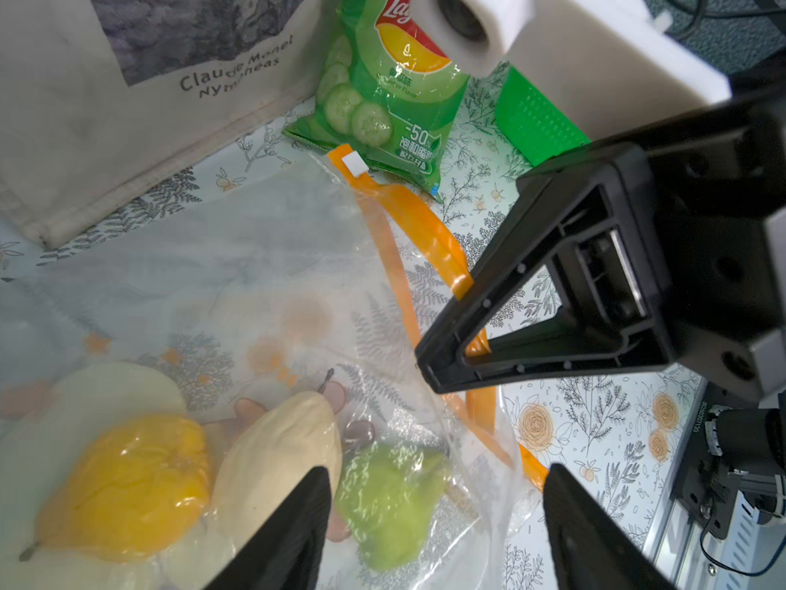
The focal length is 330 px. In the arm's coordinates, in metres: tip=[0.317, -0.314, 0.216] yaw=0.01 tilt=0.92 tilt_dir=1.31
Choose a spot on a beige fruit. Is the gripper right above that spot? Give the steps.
Beige fruit: pixel (283, 449)
Going straight down, the gripper lands at: (354, 458)
Offset right in the picture: about -0.049 m
Offset up in the picture: about 0.006 m
Picture right, in the arm's axes = (cos(yaw), sin(yaw)) = (cos(0.01), sin(0.01)) = (1.000, 0.010)
Picture up, in the arm's axes = (-sin(yaw), cos(yaw)) = (-0.010, 1.000)
Move = offset right * picture right + offset up * picture up = -0.049 * (1.000, 0.010) + 0.006 * (-0.010, 1.000) = (-0.049, 0.006) m
Goal = tip + move = (0.317, -0.314) + (-0.049, 0.006) = (0.268, -0.308) m
Distance to move = sqrt((-0.049)^2 + 0.006^2) = 0.049 m
Lined up (within 0.02 m)? 0.049 >= 0.02, so no
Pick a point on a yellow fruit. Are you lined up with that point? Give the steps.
Yellow fruit: pixel (129, 485)
Going straight down, the gripper lands at: (354, 458)
Offset right in the picture: about -0.126 m
Offset up in the picture: about -0.011 m
Picture right, in the arm's axes = (cos(yaw), sin(yaw)) = (cos(0.01), sin(0.01)) = (1.000, 0.010)
Picture up, in the arm's axes = (-sin(yaw), cos(yaw)) = (-0.010, 1.000)
Move = offset right * picture right + offset up * picture up = -0.126 * (1.000, 0.010) + (-0.011) * (-0.010, 1.000) = (-0.126, -0.012) m
Goal = tip + move = (0.317, -0.314) + (-0.126, -0.012) = (0.191, -0.326) m
Distance to move = sqrt((-0.126)^2 + (-0.012)^2) = 0.127 m
Lined up (within 0.02 m)? 0.127 >= 0.02, so no
